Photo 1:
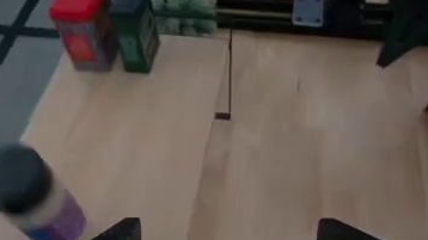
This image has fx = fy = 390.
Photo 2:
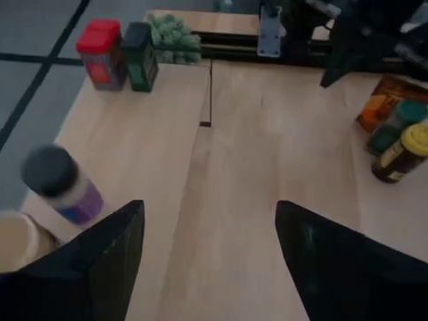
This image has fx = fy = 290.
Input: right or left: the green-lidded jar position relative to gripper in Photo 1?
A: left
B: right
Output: A: left
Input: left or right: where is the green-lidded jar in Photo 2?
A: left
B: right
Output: A: left
